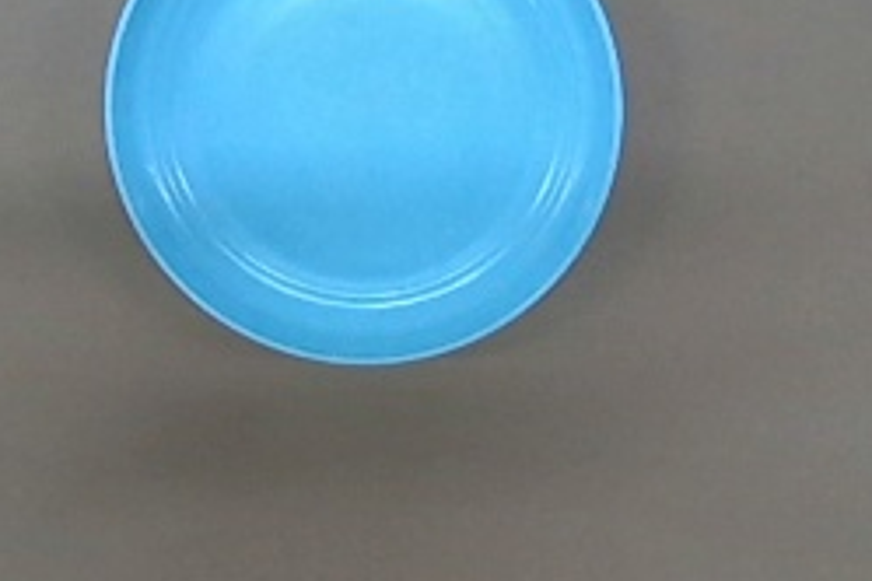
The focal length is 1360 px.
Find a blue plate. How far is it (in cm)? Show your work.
Position in the image: (365, 106)
Edges: (106, 108), (621, 108)
Size in the image = 621 - 106 = 515 px
Actual size ≈ 19.7 cm
Distance = focal length * actual size / size in the image = 1360 * 19.7 / 515 = 52.0 cm
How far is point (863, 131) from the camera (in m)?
0.550
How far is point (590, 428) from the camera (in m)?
0.580
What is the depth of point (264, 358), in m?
0.569
